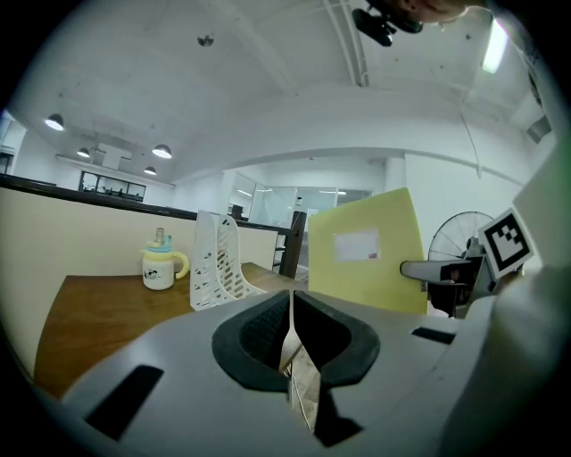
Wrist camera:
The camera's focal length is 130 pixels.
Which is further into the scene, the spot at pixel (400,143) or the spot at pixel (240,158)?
The spot at pixel (240,158)
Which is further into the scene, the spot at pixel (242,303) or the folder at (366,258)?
The folder at (366,258)
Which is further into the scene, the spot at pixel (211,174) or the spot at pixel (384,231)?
The spot at pixel (211,174)
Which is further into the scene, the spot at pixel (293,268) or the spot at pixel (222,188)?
The spot at pixel (222,188)
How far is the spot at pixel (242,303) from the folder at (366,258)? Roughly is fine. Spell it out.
Twenty-one centimetres
